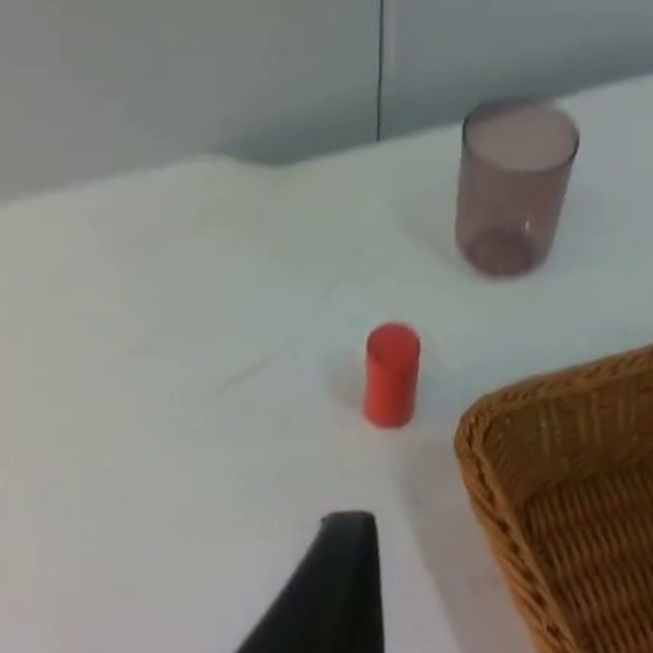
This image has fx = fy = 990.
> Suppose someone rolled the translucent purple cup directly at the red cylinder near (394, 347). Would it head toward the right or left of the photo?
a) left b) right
a
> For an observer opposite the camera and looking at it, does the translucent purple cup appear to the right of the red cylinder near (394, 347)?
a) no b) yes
a
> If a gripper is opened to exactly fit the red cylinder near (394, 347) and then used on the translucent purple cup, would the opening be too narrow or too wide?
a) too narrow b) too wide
a
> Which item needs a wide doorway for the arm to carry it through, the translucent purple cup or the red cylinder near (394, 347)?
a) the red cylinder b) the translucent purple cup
b
